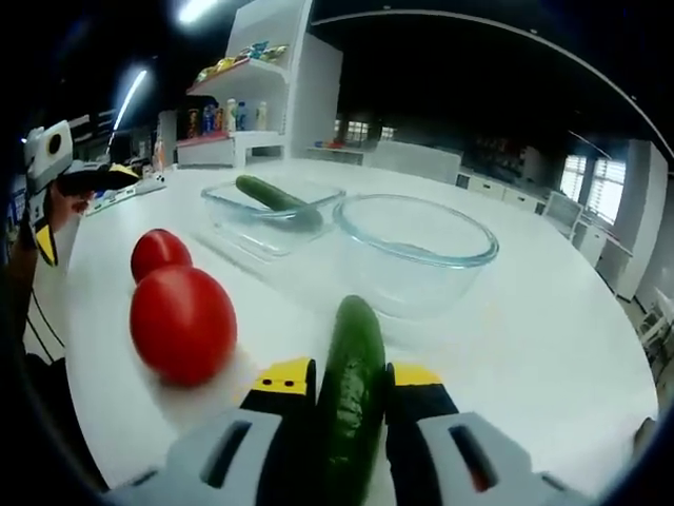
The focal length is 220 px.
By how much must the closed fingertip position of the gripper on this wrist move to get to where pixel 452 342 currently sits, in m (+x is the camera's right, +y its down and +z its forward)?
(0.073, 0.016, 0.029)

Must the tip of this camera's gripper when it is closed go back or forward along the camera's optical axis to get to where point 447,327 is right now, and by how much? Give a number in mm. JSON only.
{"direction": "forward", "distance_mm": 44}

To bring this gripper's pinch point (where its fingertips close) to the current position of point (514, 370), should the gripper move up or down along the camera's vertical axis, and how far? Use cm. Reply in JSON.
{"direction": "down", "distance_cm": 3.9}

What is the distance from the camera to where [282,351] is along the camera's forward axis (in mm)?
139

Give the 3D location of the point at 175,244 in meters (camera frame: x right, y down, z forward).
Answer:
(-0.158, -0.009, 0.157)

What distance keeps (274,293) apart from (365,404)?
0.138 m

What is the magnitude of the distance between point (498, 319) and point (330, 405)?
0.614 ft

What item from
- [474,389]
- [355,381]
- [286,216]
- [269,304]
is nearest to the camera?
[355,381]

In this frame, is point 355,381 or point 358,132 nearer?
point 355,381

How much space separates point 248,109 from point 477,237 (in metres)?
1.389

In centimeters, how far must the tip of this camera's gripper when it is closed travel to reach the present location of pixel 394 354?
3.3

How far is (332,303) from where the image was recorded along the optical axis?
0.622 feet

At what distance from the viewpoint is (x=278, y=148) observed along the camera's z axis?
1.234 m

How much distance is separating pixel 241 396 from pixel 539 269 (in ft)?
1.451

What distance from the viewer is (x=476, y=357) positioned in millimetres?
140

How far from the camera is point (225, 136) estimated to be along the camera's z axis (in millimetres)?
775

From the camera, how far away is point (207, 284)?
0.107 metres

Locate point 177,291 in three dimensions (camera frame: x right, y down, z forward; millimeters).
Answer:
(-89, 19, 89)

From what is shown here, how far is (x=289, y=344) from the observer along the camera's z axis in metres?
0.146

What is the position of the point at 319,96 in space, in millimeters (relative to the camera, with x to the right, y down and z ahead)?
(-431, -2346, 2681)

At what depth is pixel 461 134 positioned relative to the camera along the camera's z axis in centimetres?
280.1

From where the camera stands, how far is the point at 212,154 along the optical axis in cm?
88.2

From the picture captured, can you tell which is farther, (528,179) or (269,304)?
(528,179)

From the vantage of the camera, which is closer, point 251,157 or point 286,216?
point 286,216

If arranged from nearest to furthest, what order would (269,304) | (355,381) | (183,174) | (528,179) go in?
(355,381), (269,304), (183,174), (528,179)

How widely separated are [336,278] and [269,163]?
37.63 inches

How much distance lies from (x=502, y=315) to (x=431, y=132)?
3.614 m
